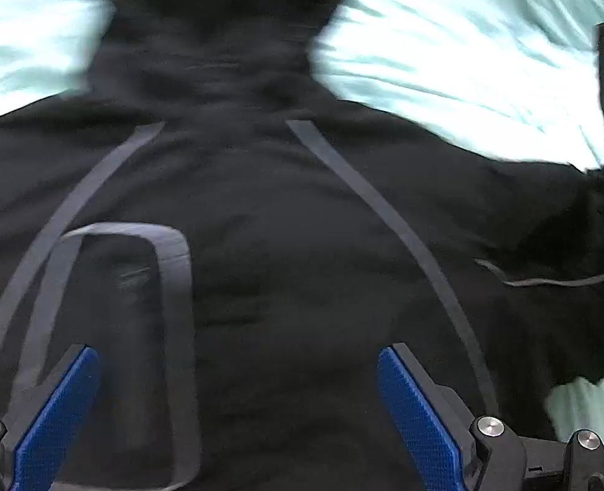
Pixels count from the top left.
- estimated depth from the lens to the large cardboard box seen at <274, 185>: Not in this picture.
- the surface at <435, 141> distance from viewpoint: 14 inches.
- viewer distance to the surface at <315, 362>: 9 inches.
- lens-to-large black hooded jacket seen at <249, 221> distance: 10 inches.
